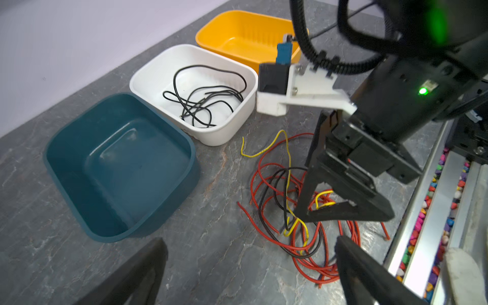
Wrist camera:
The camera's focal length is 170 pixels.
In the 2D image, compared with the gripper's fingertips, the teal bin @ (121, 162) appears higher.
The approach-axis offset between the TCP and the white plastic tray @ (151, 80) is 34.4 cm.
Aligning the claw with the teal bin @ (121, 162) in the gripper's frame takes 23.6 cm to the left and 7.8 cm down.
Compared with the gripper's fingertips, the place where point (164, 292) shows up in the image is lower.
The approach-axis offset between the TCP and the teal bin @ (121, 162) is 22.2 cm.
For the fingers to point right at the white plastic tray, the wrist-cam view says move up.
